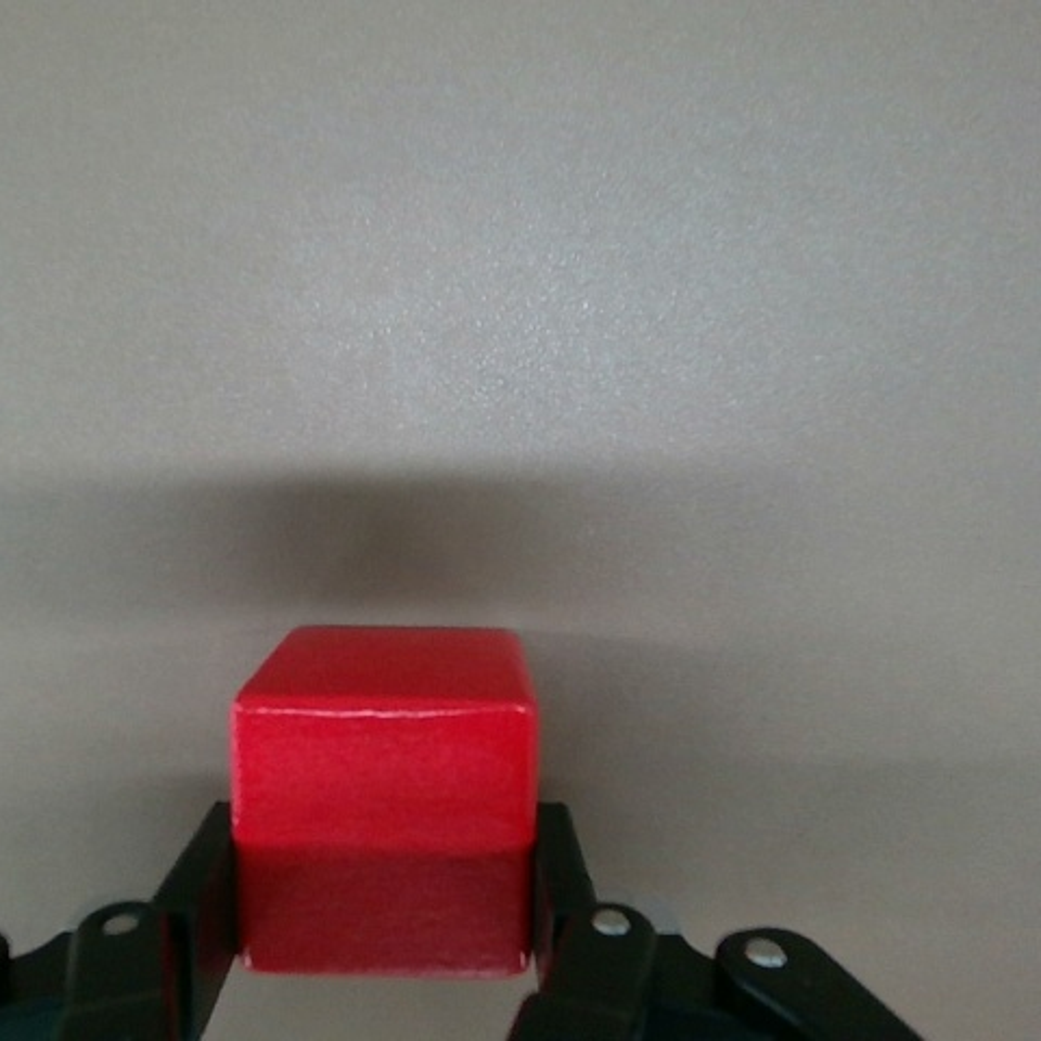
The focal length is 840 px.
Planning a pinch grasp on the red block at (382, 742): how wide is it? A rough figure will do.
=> Looks like 5 centimetres.
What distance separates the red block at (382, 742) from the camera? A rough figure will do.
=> Maybe 14 centimetres.
